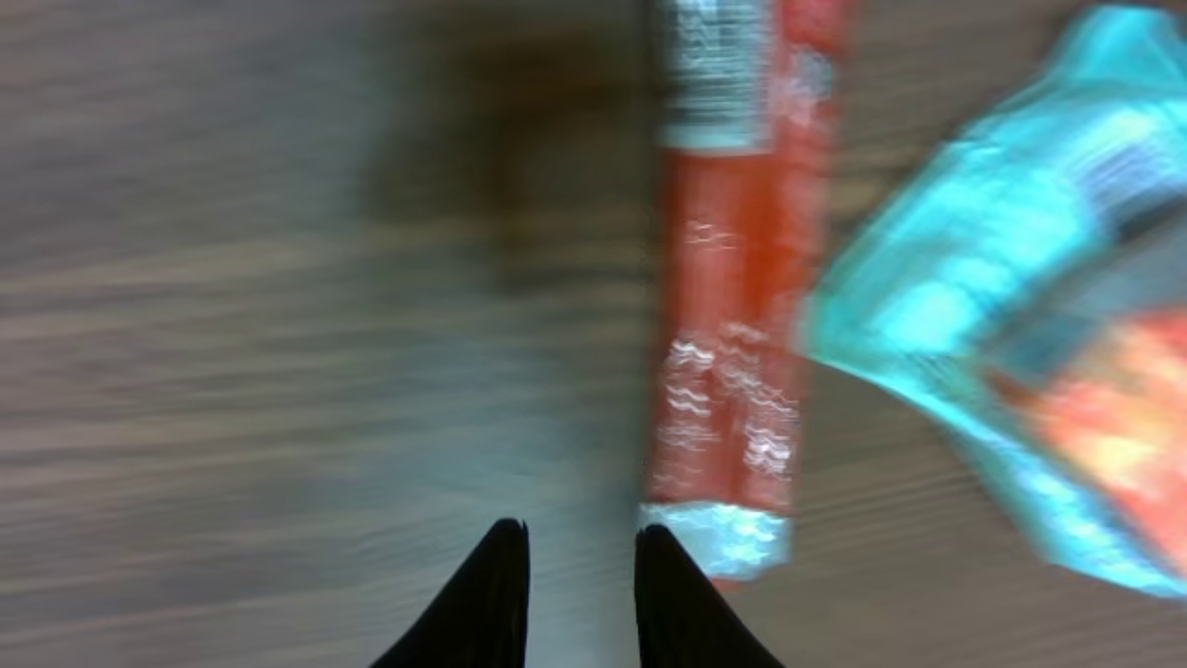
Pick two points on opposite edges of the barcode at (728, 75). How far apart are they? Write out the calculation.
Actual size ≈ 1.7 cm
Edges: (670, 75), (765, 75)
Size in pixels = 765 − 670 = 95 px
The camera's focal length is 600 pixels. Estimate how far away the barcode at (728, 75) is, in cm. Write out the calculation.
Depth = focal length × actual size ÷ size in pixels = 600 × 1.7 ÷ 95 = 10.7 cm
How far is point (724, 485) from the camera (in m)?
0.148
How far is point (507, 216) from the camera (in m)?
0.115
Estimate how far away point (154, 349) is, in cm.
11.8
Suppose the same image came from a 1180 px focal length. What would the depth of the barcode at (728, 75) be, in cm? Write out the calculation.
Depth = focal length × actual size ÷ size in pixels = 1180 × 1.7 ÷ 95 = 21.1 cm
